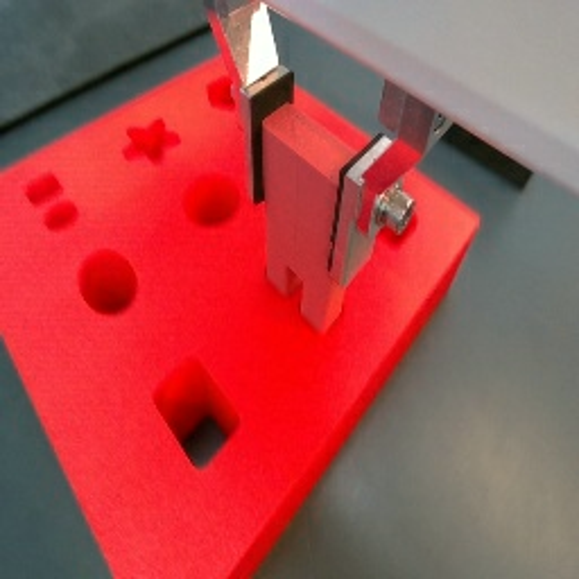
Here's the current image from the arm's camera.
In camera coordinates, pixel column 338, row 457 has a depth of 0.191 m.
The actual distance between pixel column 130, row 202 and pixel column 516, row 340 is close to 0.254 m.
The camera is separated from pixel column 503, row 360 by 0.223 m.
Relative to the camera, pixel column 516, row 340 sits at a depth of 0.230 m.
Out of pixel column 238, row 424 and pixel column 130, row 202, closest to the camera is pixel column 238, row 424.
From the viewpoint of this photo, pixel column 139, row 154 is 0.239 m away.
